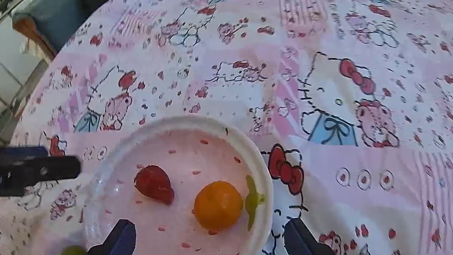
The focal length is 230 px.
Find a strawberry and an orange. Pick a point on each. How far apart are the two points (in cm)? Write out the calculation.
Strawberry: pixel (153, 183), depth ≈ 22.7 cm
Orange: pixel (218, 203), depth ≈ 19.2 cm
Gap in the image plane ≈ 6.5 cm
Depth gap = 22.7 - 19.2 = 3.5 cm
Total distance = sqrt(gap in the image plane^2 + depth gap^2) = sqrt(6.5^2 + 3.5^2) = 7.4 cm
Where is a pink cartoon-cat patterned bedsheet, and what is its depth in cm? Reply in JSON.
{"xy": [377, 96], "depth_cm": 20.5}
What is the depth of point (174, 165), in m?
0.260
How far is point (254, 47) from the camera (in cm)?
30.2
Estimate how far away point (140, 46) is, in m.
0.367
